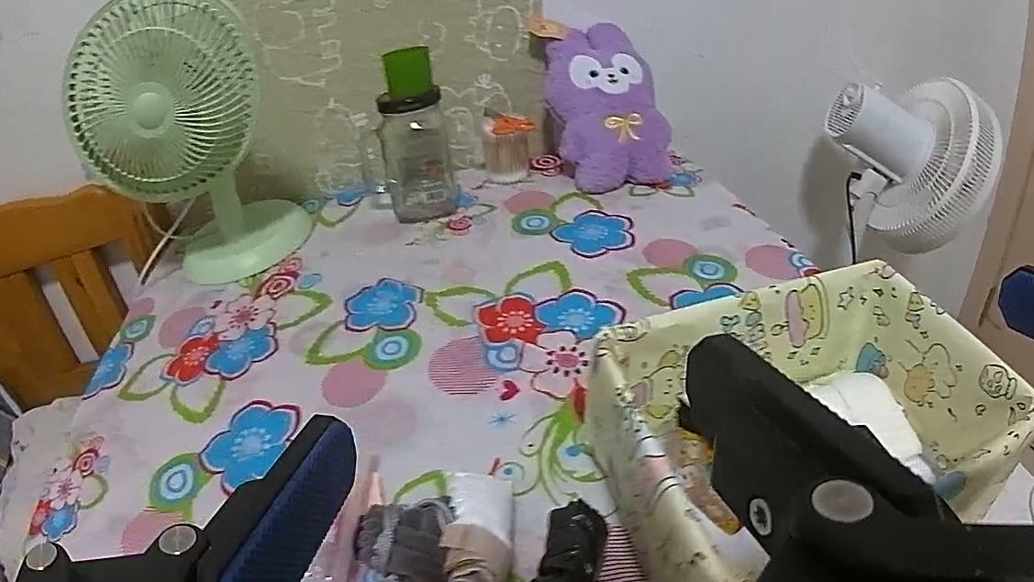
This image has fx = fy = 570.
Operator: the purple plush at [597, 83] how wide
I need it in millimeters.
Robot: 115
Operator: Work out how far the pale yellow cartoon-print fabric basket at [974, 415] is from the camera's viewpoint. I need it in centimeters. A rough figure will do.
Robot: 25
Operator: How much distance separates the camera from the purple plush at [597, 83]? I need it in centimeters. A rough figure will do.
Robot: 64
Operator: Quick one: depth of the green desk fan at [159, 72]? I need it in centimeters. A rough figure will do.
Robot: 36
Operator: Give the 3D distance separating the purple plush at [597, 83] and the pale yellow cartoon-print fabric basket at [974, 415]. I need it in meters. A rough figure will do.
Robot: 0.52
